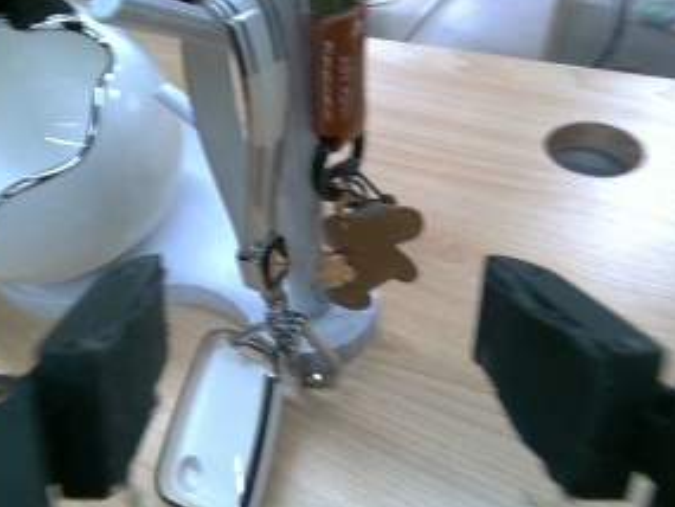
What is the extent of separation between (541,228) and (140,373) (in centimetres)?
23.1

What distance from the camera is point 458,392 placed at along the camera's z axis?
211 millimetres

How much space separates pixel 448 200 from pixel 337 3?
169mm

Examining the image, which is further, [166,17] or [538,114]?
[538,114]

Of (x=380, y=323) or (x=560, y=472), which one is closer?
(x=560, y=472)

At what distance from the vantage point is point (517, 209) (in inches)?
10.87

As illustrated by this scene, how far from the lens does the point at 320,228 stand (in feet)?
0.610

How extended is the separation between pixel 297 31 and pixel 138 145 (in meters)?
0.099

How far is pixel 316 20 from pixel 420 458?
0.502 feet

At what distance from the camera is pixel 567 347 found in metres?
0.075

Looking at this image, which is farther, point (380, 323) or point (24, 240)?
point (380, 323)

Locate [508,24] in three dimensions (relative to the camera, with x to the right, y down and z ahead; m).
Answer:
(0.535, -0.725, 1.708)

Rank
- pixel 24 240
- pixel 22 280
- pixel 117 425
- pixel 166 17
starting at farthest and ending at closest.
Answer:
1. pixel 22 280
2. pixel 24 240
3. pixel 166 17
4. pixel 117 425

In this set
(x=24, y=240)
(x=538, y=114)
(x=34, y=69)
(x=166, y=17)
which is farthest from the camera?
(x=538, y=114)

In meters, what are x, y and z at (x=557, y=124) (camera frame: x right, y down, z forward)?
(0.129, -0.076, 0.320)

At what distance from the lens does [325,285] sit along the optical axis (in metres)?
0.200

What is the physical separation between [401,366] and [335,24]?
0.140m

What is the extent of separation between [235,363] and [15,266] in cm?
9.9

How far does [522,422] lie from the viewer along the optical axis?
87 millimetres

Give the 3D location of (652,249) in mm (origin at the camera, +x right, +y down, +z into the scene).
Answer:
(144, -1, 254)

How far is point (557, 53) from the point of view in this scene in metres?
1.459

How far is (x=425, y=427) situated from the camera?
20.2 centimetres

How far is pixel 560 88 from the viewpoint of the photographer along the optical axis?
0.344 metres
